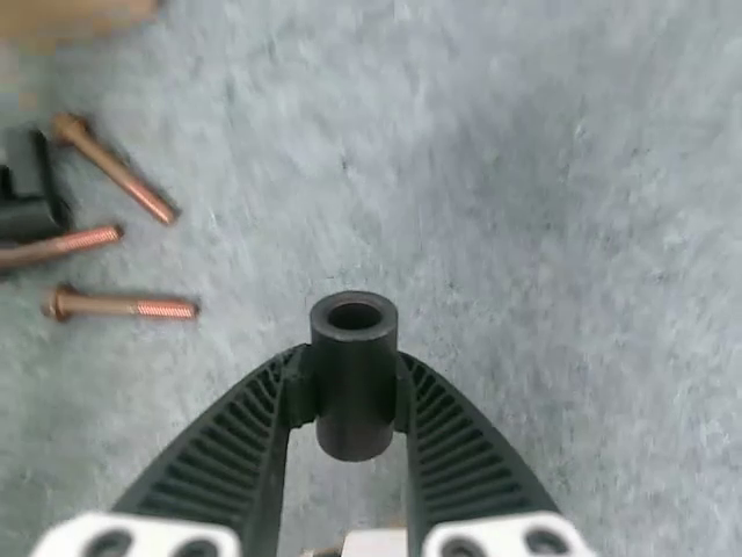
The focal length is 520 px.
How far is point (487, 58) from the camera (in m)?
0.267
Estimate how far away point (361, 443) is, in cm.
12.7
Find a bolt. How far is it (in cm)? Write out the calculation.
Pixel: (71, 130)
Opposite edges: (54, 116), (175, 216)
Apparent span = sqrt((175 - 54)^2 + (216 - 116)^2) = 157 px
Real span ≈ 7.7 cm
Distance from the camera = focal length * real span / apparent span = 520 * 7.7 / 157 = 25.5 cm
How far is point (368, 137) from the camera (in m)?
0.269
